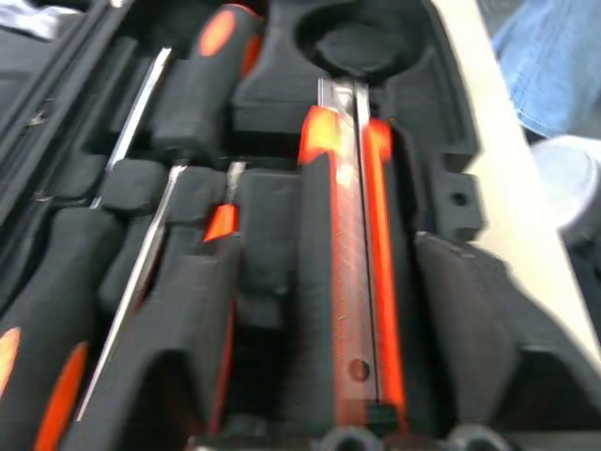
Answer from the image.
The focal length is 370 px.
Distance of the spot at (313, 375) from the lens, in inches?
3.4
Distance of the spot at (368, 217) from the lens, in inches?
4.4
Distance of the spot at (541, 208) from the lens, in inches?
5.5
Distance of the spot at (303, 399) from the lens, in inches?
3.3
